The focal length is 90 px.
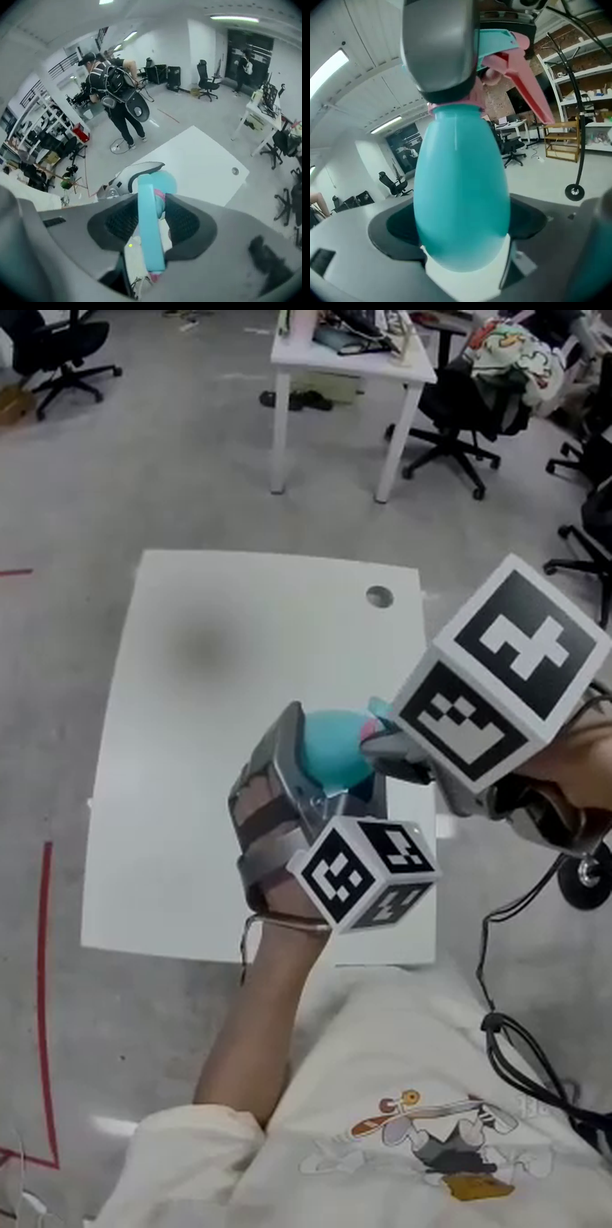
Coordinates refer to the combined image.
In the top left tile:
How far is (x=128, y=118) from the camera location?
1477mm

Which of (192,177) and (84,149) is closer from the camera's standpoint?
(192,177)

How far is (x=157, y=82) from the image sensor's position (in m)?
3.21

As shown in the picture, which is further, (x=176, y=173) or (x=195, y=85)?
(x=195, y=85)

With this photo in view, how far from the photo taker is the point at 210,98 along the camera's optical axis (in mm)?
2326

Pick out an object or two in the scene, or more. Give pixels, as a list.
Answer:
- backpack [113, 82]

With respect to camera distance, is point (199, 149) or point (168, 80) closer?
point (199, 149)

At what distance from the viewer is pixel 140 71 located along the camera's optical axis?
11.965ft

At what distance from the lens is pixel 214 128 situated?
1747 mm

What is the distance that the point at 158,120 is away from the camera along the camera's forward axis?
2232 mm

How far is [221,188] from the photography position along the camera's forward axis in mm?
458

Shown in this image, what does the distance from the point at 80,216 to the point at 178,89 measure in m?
4.09

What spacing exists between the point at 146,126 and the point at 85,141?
76.28 inches

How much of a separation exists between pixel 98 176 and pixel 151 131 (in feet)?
4.99

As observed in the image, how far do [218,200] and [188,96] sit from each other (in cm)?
330.9

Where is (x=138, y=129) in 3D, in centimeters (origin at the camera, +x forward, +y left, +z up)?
(171.5, 23.8, 42.3)

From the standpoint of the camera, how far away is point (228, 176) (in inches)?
18.94

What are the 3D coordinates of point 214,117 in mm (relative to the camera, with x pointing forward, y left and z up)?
(1934, -1661, 889)
